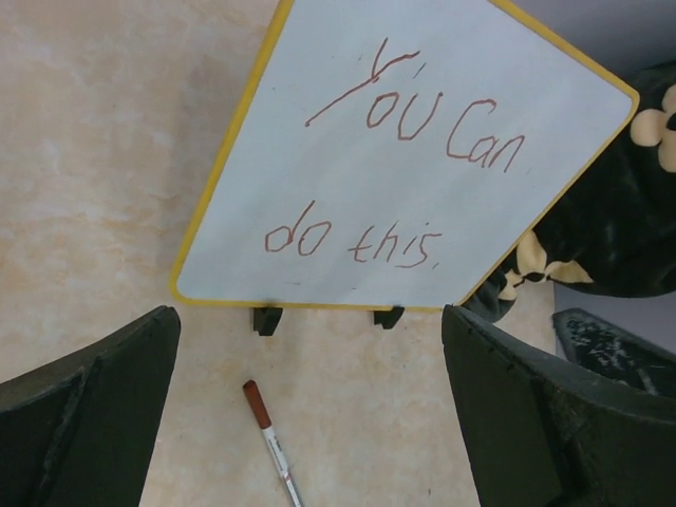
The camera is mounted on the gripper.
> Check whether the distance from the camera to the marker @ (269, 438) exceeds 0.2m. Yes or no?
Yes.
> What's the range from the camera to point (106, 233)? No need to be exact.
It's 0.35m away.
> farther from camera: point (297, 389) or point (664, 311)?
Point (664, 311) lies farther out.
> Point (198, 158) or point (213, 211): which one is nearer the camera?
It looks like point (213, 211) is nearer.
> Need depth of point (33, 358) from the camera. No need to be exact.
Its depth is about 0.30m.
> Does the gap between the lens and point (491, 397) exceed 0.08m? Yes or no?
Yes.
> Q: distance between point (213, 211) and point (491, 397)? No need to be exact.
Estimated: 0.23m.
